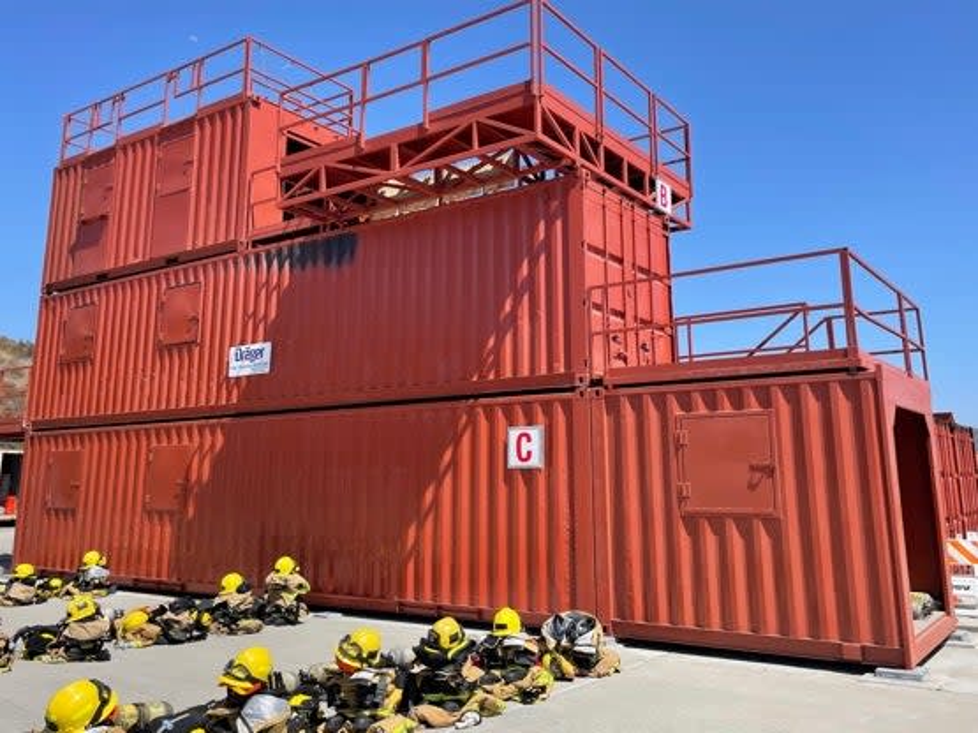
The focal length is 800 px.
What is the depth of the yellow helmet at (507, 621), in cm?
747.3
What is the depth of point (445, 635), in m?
6.63
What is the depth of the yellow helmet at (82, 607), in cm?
934.4
